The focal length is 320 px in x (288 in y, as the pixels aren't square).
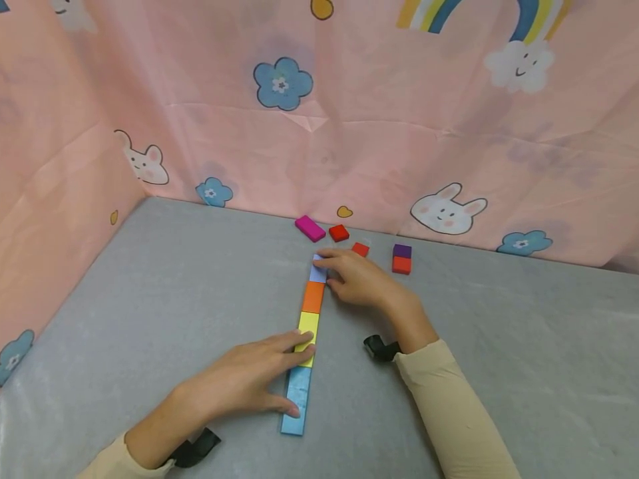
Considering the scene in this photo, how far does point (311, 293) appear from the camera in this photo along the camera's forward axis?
53.5 cm

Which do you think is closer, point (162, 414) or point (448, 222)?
point (162, 414)

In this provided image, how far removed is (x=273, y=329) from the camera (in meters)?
0.500

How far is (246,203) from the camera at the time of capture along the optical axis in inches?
25.45

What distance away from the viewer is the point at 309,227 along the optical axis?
625 mm

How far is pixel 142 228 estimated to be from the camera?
60.2cm

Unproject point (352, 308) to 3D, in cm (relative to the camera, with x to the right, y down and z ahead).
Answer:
(5.3, 12.5, 52.5)

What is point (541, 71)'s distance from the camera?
1.341 feet

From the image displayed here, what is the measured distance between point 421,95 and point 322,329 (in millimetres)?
405

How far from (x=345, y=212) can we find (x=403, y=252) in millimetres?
139

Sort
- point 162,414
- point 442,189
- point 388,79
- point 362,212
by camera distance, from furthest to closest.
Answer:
point 362,212 → point 442,189 → point 388,79 → point 162,414

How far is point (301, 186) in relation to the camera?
23.52 inches

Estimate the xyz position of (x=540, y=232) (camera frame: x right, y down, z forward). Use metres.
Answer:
(0.398, -0.014, 0.593)

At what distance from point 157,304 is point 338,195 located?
0.376m

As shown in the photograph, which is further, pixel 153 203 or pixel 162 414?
pixel 153 203

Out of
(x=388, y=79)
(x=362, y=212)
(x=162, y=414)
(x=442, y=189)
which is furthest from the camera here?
(x=362, y=212)

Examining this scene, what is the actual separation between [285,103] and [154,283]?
0.386m

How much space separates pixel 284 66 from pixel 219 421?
0.541 metres

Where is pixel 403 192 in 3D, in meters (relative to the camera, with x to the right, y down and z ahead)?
(0.149, -0.091, 0.574)

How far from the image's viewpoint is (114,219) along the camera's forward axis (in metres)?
0.578

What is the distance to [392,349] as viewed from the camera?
0.453 m

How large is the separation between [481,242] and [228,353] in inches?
20.08
